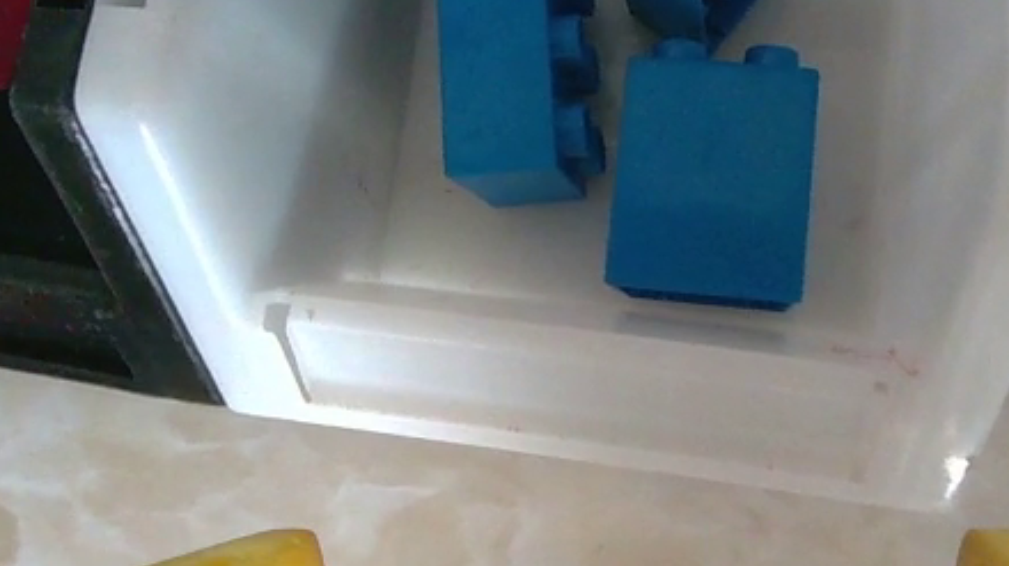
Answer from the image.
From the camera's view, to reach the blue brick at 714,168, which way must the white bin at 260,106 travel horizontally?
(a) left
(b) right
(b)
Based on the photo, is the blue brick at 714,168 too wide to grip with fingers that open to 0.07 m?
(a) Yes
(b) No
(b)
